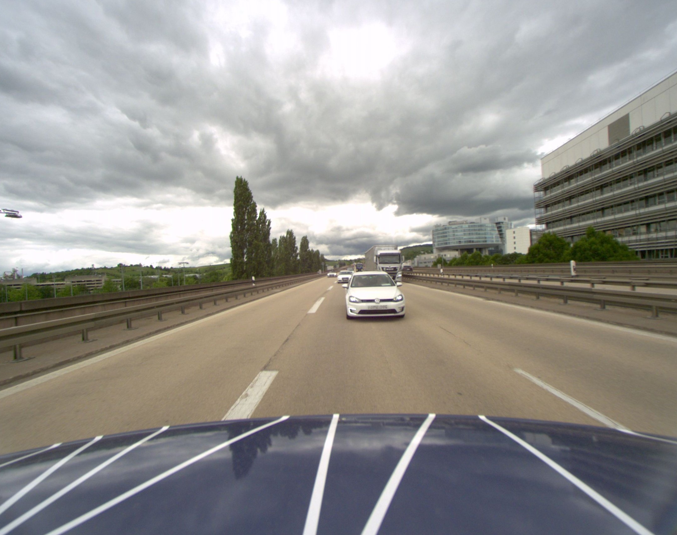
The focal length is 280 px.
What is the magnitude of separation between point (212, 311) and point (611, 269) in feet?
96.5

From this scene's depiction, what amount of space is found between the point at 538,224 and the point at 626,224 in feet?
84.5

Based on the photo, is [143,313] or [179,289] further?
[179,289]

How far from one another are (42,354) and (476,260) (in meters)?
75.5

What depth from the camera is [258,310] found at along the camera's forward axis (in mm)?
12160

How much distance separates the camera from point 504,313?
9599 millimetres

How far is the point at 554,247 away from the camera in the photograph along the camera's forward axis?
139 feet

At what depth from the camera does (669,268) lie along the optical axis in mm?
18836

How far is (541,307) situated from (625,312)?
7.20 ft

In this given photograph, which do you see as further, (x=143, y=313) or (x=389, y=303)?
(x=389, y=303)

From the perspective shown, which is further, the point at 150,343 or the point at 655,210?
the point at 655,210

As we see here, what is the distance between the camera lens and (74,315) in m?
7.24

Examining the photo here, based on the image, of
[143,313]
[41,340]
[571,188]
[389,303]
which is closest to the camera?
[41,340]

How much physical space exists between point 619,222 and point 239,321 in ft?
219

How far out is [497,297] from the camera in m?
13.4

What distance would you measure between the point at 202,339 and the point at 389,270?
928 inches

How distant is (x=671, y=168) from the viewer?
157 ft

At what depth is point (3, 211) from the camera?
19867 millimetres

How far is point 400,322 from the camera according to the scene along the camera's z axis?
8.84m

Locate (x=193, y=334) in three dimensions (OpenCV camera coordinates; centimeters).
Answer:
(-407, 188, 785)

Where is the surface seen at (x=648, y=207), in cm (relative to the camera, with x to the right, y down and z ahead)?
(4928, -954, 4578)

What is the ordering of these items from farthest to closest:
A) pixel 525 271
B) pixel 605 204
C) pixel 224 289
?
pixel 605 204, pixel 525 271, pixel 224 289

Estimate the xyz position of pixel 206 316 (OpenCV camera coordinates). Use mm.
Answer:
(-4966, 1839, 10561)
